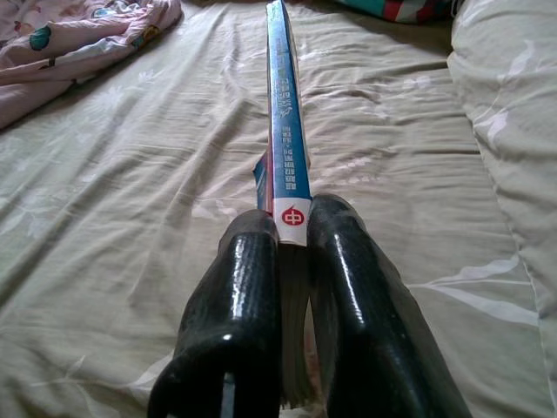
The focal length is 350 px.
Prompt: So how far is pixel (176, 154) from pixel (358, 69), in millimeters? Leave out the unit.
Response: 344

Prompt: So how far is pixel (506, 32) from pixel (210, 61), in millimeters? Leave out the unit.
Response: 516

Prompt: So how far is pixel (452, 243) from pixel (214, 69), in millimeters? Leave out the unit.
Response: 550

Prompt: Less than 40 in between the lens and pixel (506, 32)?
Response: Yep

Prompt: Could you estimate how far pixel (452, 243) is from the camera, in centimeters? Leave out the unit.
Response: 33.1

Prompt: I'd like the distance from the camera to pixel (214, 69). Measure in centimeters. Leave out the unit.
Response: 68.3

